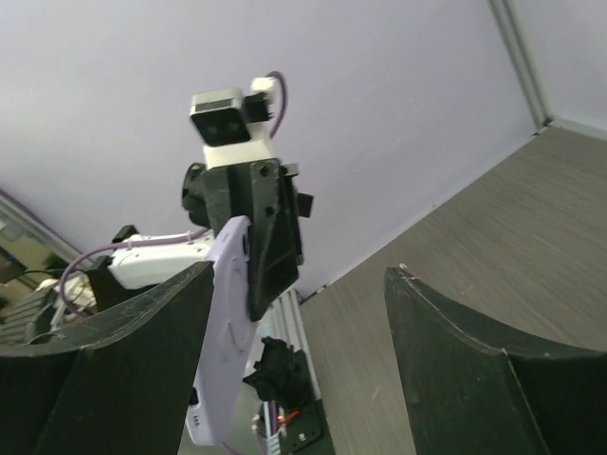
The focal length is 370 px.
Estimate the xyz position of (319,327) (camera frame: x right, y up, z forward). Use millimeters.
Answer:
(35, -219, 813)

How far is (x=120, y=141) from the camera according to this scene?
2.420ft

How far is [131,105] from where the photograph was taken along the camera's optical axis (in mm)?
709

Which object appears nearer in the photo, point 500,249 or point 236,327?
point 236,327

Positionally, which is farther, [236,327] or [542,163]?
[542,163]

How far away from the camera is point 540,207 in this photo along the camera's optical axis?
2.215ft

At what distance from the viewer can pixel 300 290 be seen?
3.236 ft

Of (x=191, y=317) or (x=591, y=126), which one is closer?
(x=191, y=317)

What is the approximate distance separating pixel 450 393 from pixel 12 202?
3.023ft

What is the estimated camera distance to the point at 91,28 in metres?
0.64

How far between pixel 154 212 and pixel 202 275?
745 mm

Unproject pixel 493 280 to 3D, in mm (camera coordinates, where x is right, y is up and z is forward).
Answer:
(322, -90, 630)

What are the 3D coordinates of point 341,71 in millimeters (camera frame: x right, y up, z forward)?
(77, 313, 747)

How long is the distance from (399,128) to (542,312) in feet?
1.53

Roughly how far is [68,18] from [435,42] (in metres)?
0.68

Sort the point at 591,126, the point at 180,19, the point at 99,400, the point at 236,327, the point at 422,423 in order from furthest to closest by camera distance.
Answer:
the point at 591,126 → the point at 180,19 → the point at 236,327 → the point at 422,423 → the point at 99,400

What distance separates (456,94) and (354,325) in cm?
54.2

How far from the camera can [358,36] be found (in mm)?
722

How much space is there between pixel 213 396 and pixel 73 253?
2.590 feet

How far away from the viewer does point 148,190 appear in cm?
79.5

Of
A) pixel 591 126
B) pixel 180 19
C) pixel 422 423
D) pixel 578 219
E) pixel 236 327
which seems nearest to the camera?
pixel 422 423

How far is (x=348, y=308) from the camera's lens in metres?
0.80

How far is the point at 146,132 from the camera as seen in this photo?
0.74m
